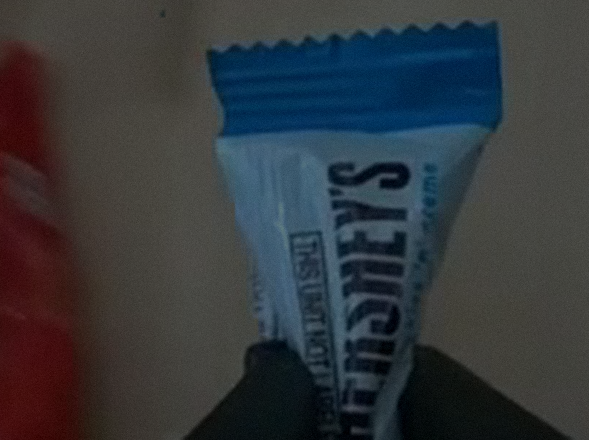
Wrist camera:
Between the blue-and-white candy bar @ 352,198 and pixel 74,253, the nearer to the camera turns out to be the blue-and-white candy bar @ 352,198.
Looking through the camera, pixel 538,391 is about 15 cm away.
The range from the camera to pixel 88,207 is 18 cm.
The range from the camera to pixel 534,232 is 15 cm.
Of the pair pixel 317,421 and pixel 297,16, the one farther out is pixel 297,16.
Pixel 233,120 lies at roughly 11 cm from the camera.
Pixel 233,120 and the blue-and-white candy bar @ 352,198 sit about 2 cm from each other.
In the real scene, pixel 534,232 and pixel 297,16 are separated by 6 cm, point to point.
